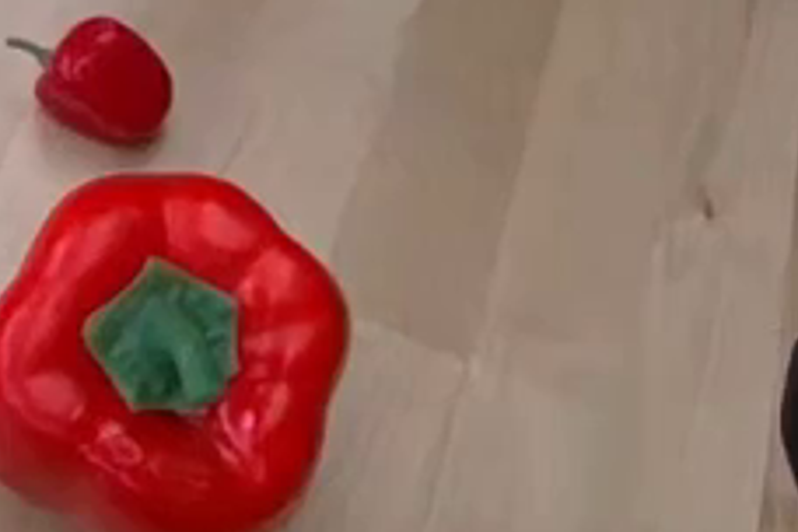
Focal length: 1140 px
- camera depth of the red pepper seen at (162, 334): 21.3 cm.
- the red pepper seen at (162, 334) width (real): 6.6 cm.
